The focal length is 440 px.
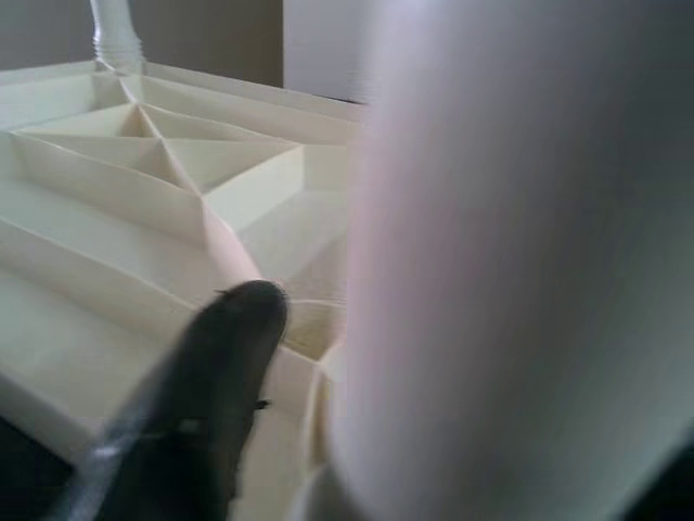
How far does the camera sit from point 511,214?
0.165 ft

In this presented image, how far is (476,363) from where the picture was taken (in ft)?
0.194

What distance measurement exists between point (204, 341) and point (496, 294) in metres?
0.047

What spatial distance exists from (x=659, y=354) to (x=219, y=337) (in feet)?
0.209

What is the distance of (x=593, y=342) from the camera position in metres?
0.056

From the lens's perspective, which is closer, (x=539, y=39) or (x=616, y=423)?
(x=539, y=39)

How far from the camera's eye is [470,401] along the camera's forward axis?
0.202 feet

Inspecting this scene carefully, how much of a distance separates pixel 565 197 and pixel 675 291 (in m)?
0.018

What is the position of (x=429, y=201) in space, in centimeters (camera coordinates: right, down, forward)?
(1.2, -0.8, 6.3)

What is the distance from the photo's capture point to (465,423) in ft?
0.207

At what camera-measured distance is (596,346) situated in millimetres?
57

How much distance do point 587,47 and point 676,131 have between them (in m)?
0.013

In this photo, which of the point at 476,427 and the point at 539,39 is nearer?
the point at 539,39

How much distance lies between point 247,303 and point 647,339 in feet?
0.199

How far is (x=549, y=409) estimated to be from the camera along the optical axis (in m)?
0.062

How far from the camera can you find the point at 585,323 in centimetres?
5.5

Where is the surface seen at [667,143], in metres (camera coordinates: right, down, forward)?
(0.033, -0.012, 0.045)

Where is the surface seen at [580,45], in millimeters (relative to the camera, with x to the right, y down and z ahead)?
(23, -21, 42)

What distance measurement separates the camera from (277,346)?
3.36 inches
